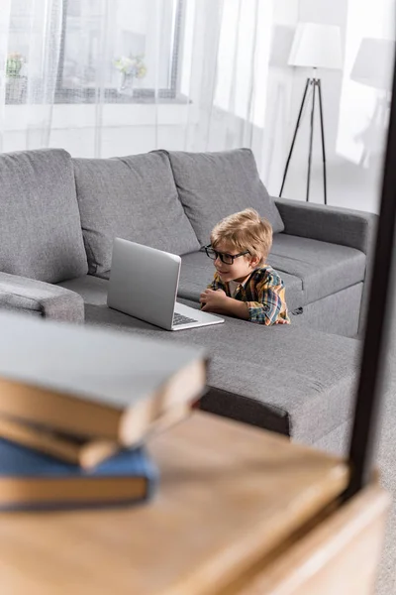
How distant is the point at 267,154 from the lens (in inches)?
229

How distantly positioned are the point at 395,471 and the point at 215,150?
2846mm

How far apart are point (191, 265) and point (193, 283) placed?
0.95 ft

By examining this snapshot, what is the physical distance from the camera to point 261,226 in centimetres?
274

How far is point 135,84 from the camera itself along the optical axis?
14.7 feet

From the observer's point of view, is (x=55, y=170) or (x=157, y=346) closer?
(x=157, y=346)

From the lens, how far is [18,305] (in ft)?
7.39

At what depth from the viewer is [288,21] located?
5.76 m

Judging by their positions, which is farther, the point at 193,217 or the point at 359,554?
the point at 193,217

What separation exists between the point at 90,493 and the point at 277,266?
2.99 m

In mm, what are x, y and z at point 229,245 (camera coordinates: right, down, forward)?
(97, -161, 2684)

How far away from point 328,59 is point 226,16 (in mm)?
690

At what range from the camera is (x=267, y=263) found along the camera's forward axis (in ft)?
11.8

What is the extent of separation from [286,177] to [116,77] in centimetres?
201

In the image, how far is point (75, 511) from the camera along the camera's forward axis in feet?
2.05

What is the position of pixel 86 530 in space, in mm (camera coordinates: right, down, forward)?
(-77, 161, 599)

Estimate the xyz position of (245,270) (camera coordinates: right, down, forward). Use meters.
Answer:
(0.15, -0.09, 2.72)

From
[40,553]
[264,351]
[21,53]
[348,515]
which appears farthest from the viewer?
[21,53]

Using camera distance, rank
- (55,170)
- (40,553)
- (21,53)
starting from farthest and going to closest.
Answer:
(21,53), (55,170), (40,553)

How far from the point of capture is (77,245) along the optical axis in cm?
308

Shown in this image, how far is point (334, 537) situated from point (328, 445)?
1687 mm

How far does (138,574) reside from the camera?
55 centimetres

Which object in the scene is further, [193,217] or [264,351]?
[193,217]
